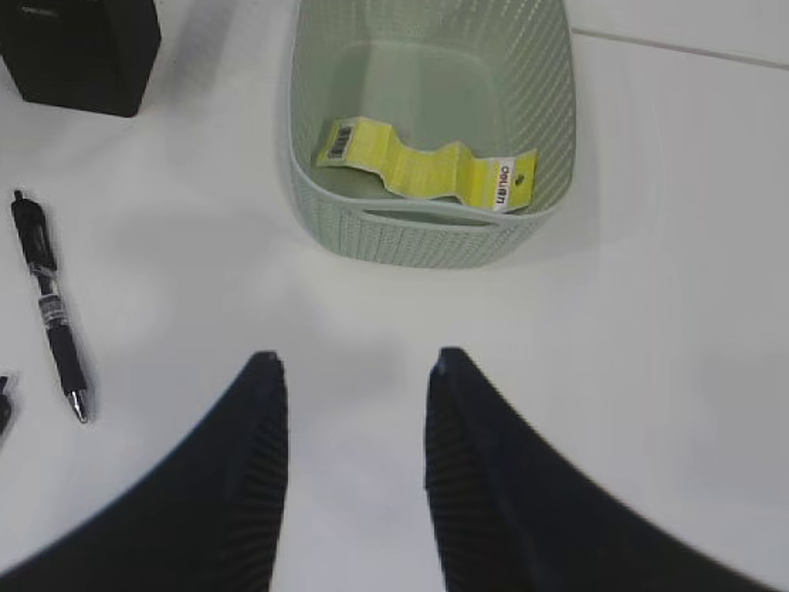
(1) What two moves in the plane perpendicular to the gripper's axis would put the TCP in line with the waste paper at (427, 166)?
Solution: 53 millimetres to the right / 79 millimetres down
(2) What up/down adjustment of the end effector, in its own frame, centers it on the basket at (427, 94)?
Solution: 46 millimetres down
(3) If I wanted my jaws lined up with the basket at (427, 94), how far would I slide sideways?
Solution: 58 millimetres to the right
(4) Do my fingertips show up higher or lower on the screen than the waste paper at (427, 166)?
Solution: lower
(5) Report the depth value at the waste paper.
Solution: 448 millimetres
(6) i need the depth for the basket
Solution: 485 millimetres
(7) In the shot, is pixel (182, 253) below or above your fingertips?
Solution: above
